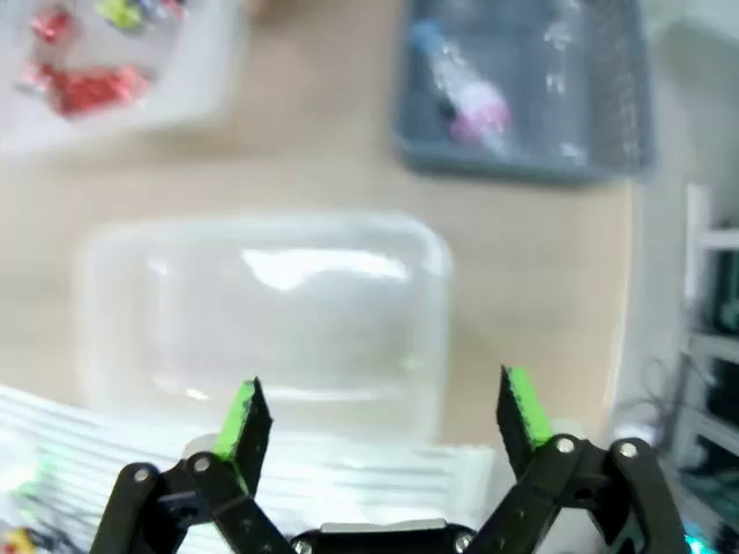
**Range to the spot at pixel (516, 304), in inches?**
Close to 16.4 in.

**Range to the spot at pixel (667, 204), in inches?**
Close to 45.5 in.

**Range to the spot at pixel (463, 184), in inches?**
Close to 16.3 in.

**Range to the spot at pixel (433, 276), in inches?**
Close to 16.5 in.

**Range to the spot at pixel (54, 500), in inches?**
Close to 24.2 in.

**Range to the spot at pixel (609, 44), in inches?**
Close to 13.9 in.

